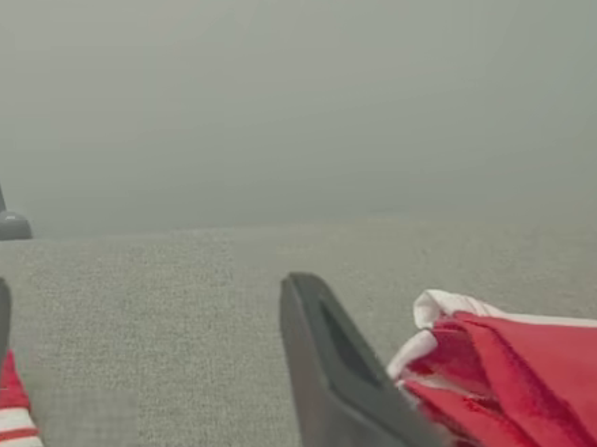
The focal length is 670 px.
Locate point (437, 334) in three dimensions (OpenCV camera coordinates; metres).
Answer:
(0.042, 0.035, 0.227)

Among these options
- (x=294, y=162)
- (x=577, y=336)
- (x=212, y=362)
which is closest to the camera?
(x=577, y=336)

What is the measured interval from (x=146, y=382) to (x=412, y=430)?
8.33 inches

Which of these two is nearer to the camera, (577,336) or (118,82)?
(577,336)

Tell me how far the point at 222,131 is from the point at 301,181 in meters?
0.096

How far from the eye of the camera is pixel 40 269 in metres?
0.359

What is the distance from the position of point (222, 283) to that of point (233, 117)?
32.8 cm

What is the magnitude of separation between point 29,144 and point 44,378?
1.395 ft

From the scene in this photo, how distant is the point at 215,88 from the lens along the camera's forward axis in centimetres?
63.3

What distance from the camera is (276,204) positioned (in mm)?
702

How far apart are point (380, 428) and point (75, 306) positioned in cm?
27.4

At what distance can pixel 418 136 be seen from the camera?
683mm

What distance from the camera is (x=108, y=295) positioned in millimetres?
334

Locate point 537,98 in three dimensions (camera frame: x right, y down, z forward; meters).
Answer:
(0.210, -0.113, 0.678)

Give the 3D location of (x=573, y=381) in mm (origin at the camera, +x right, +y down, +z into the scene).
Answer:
(72, 43, 201)

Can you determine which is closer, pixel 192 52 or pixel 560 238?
pixel 560 238

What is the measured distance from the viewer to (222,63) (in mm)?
621

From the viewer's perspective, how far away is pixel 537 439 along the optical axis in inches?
7.23

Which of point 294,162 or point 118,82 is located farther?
point 294,162

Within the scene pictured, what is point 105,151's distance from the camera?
65.0 cm

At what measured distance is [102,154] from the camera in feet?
2.136

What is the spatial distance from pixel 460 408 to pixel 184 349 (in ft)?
0.448

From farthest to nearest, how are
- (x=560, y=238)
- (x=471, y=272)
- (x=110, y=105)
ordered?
(x=110, y=105) > (x=560, y=238) > (x=471, y=272)
